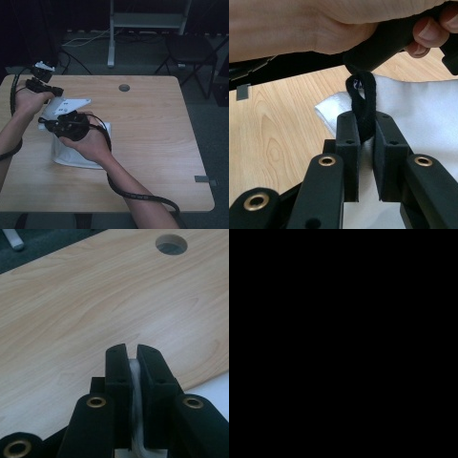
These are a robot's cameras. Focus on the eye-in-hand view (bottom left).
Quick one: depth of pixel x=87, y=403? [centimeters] As far as I can tell, pixel x=87, y=403 is 7.0cm from the camera.
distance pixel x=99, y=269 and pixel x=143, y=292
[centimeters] Measured in 3D, the distance from pixel x=99, y=269 to pixel x=143, y=292 is 7.4cm.
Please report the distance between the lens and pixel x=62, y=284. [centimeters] Looking through the camera, pixel x=62, y=284 is about 32.7cm away.
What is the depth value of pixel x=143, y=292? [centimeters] Pixel x=143, y=292 appears at a camera distance of 32.1cm.
